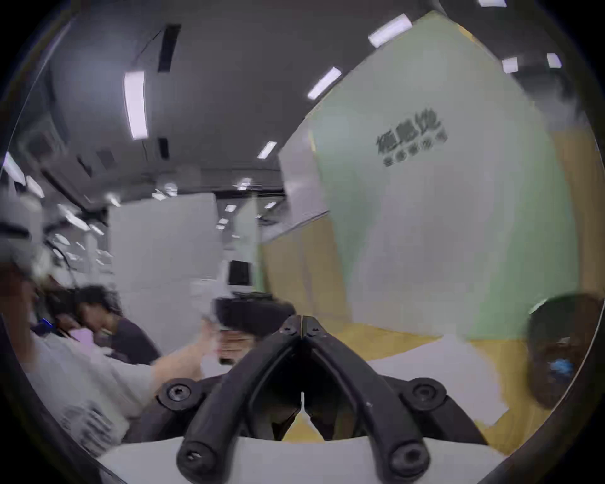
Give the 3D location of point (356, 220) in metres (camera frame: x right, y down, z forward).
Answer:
(0.280, -0.115, 0.893)

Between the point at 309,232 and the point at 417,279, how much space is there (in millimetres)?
830

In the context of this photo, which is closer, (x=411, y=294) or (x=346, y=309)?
(x=411, y=294)

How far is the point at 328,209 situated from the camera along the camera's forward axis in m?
1.088

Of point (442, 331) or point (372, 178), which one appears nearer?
point (442, 331)

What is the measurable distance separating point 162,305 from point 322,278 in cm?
145.6

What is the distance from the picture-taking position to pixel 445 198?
1.621 ft

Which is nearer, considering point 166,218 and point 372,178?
point 372,178

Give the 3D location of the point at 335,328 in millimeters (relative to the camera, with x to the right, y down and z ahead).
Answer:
(235, 609, 1162)

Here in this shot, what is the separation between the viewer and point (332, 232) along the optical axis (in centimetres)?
107.8

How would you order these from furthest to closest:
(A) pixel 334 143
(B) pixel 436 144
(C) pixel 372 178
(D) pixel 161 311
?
(D) pixel 161 311, (A) pixel 334 143, (C) pixel 372 178, (B) pixel 436 144

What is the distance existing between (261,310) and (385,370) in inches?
23.29

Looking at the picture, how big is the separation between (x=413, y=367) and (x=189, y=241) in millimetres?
1763

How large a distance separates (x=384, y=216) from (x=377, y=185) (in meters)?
0.148

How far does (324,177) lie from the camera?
108.3 centimetres

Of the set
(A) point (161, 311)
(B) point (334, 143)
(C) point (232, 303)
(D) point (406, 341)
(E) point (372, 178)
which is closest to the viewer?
(C) point (232, 303)

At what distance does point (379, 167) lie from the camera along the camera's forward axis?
72.3 centimetres

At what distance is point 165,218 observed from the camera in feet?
4.449

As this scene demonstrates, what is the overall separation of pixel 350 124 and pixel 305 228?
0.798 m

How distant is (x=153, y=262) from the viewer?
1.271 meters

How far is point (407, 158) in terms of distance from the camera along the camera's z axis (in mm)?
596

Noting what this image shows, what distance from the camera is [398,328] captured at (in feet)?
2.348

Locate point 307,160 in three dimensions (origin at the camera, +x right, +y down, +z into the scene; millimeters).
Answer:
(35, -598, 1222)
